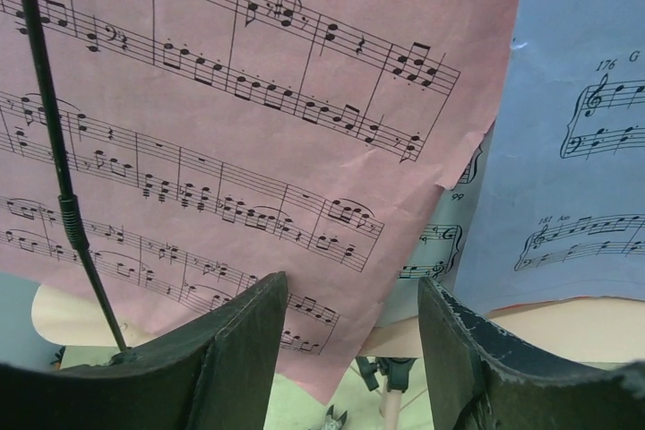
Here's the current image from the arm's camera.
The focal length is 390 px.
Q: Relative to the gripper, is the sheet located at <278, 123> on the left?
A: Yes.
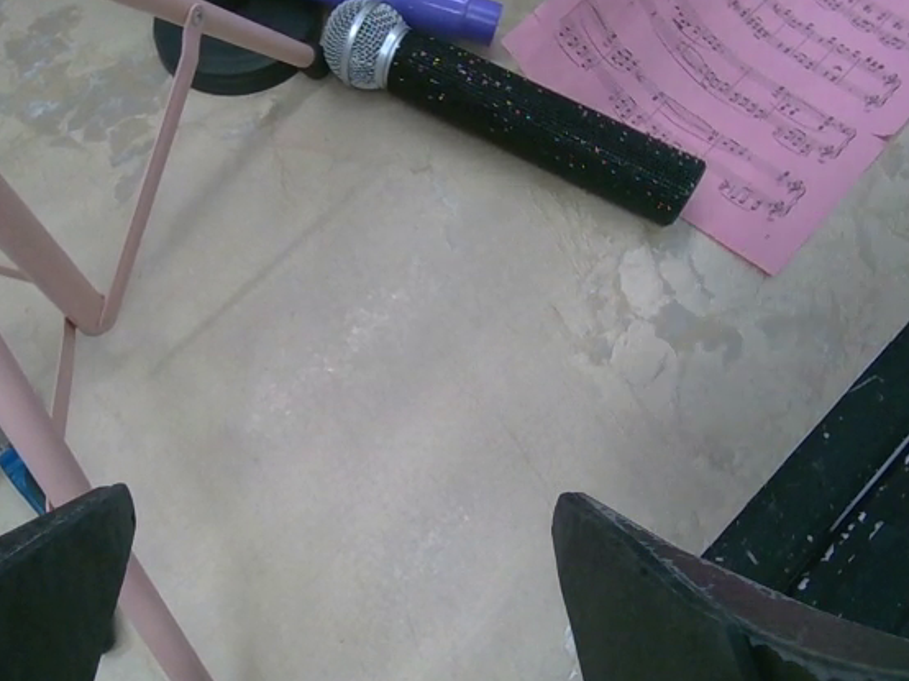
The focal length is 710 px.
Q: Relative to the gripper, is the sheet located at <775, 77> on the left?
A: No.
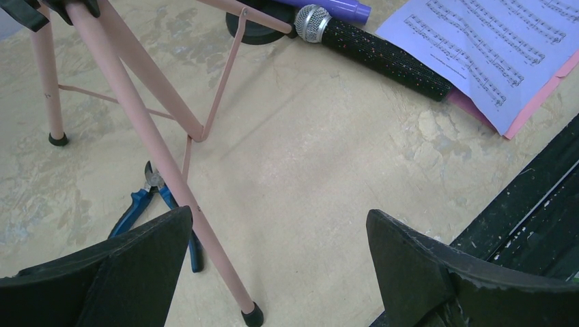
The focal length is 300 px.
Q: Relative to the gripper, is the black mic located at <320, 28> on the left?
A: No.
